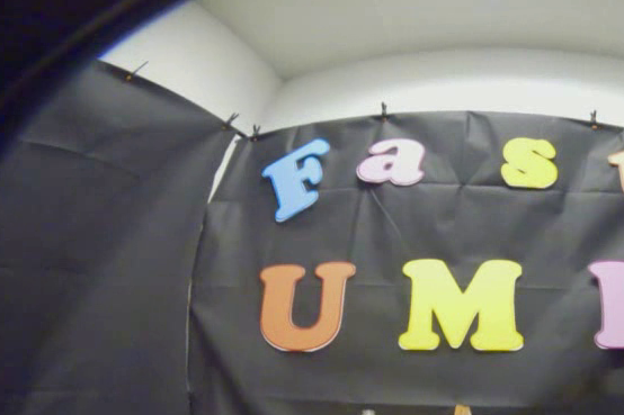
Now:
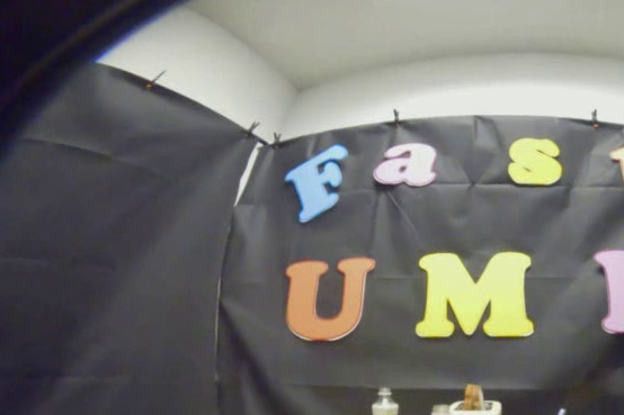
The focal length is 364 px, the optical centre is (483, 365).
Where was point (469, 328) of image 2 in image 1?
[455, 341]
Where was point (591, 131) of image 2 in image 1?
[590, 132]
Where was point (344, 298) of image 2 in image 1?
[322, 305]
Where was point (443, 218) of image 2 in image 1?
[429, 221]
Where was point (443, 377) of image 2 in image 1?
[428, 392]
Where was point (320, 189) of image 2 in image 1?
[299, 186]
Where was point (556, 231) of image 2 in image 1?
[549, 238]
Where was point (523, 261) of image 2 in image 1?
[513, 270]
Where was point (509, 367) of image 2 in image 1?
[497, 383]
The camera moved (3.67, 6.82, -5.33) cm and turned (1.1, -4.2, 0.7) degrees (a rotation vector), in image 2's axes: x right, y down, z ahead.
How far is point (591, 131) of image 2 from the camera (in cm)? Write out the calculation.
Match in image 1: (590, 132)
Lens distortion: too large to triangulate
Depth by eye: about 110.1 cm
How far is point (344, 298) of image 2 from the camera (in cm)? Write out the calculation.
Match in image 1: (322, 305)
Lens distortion: too large to triangulate
Depth by eye: about 107.8 cm
